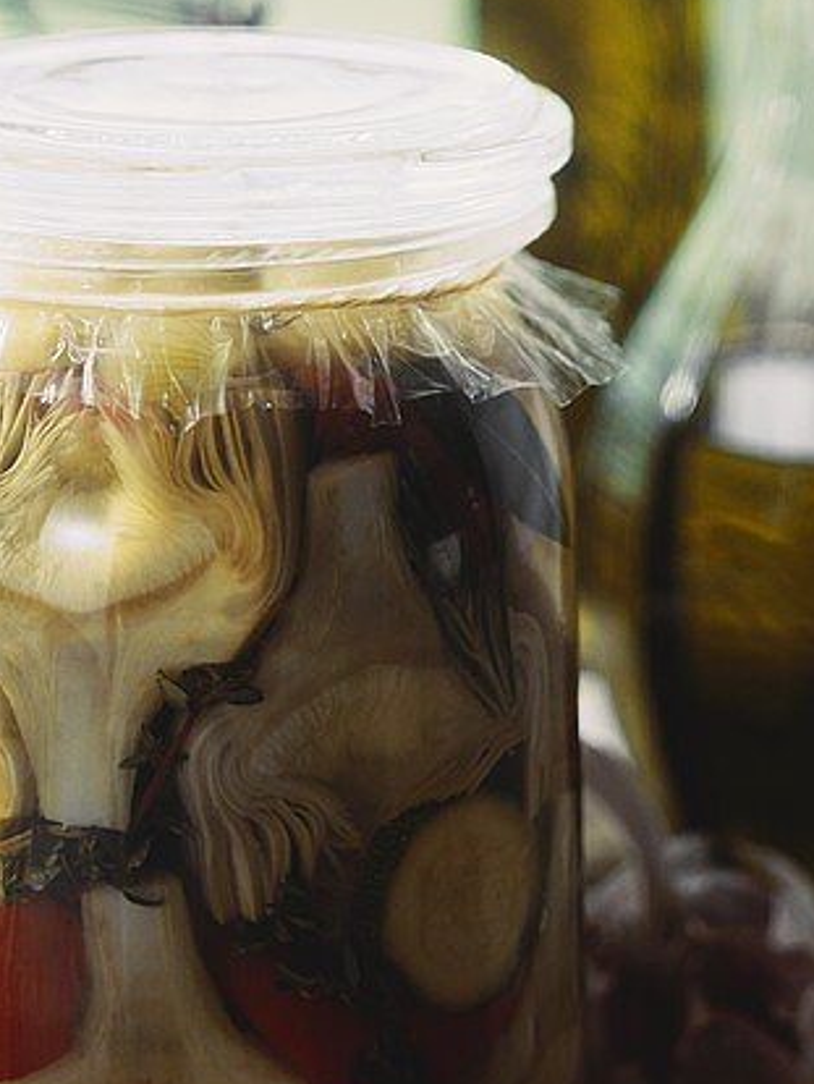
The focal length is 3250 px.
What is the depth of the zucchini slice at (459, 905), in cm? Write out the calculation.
Edges: (463, 799), (463, 1013)
Actual size ~ 3.9 cm
Apparent size = 1013 - 799 = 214 px
Distance = focal length * actual size / apparent size = 3250 * 3.9 / 214 = 59.2 cm
